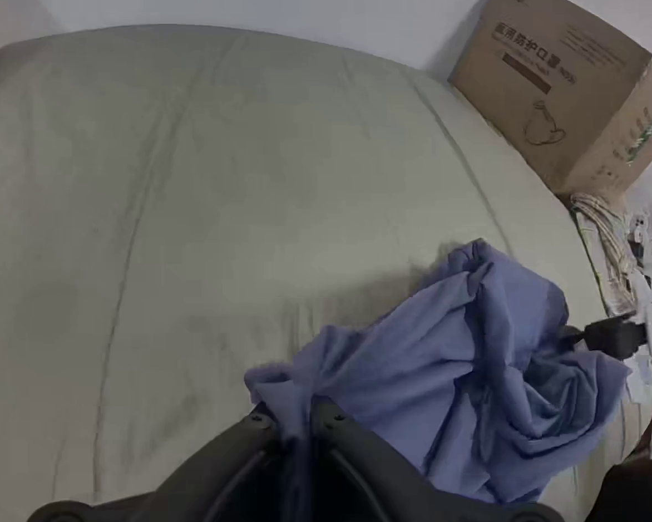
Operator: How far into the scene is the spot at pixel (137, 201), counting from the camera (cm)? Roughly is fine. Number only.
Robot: 27
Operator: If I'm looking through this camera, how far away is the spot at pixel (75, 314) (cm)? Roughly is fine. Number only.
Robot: 19
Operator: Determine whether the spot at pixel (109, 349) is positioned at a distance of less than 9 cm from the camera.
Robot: no
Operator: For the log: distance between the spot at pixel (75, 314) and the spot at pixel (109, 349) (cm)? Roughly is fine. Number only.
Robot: 4
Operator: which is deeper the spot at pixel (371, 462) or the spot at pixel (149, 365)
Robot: spot at pixel (149, 365)
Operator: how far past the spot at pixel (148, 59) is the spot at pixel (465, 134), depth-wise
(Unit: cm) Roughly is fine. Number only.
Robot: 21
